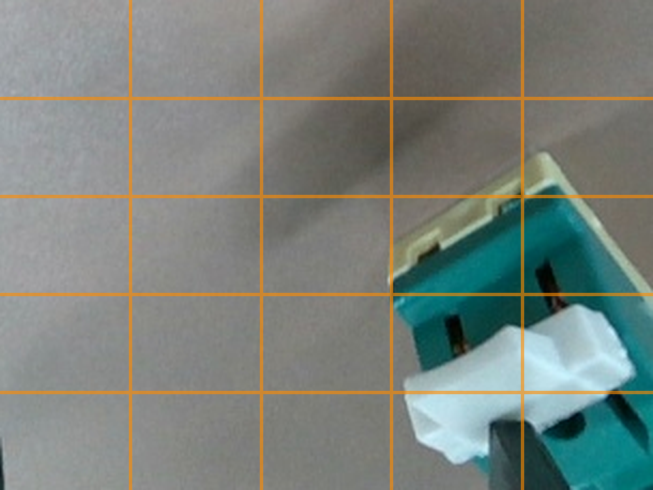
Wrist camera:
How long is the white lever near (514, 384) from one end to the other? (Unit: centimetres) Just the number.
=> 4.2
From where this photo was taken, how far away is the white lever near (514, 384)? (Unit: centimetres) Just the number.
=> 14.8
